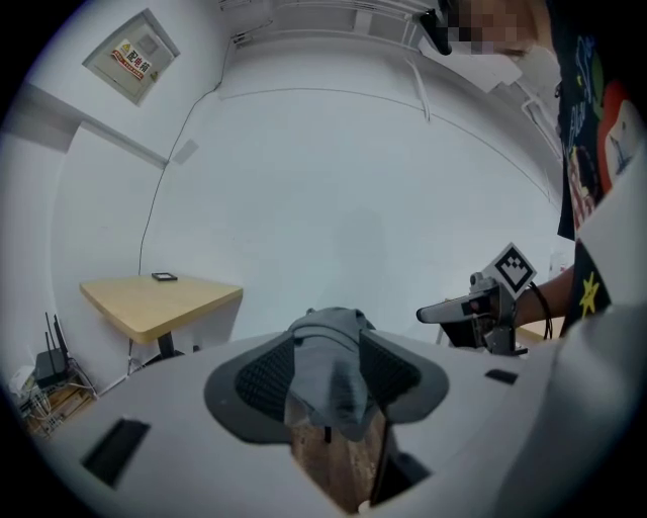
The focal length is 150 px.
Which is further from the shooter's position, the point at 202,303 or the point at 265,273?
the point at 265,273

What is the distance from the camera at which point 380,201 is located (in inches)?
31.43

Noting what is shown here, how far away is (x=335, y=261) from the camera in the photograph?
79.9 centimetres

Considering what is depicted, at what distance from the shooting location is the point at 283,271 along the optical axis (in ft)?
2.635

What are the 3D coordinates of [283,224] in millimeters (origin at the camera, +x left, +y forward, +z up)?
(214, 801, 189)

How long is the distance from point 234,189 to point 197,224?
1.034 ft

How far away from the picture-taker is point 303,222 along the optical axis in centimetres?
80.2

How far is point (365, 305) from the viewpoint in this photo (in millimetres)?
799

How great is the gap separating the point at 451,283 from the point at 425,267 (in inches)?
9.93

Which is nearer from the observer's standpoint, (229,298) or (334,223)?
(229,298)

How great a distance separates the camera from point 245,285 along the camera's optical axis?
0.798m

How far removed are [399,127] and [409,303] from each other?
115.3cm

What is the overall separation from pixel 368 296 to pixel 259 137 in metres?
1.188

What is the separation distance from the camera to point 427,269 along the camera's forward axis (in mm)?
795

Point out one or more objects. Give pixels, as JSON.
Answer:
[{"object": "clothing", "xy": [330, 363]}]

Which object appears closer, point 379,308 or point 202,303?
point 202,303

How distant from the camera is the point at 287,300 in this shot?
2.647 ft

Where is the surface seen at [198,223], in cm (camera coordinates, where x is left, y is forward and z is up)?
(76.7, 77.5, 22.1)
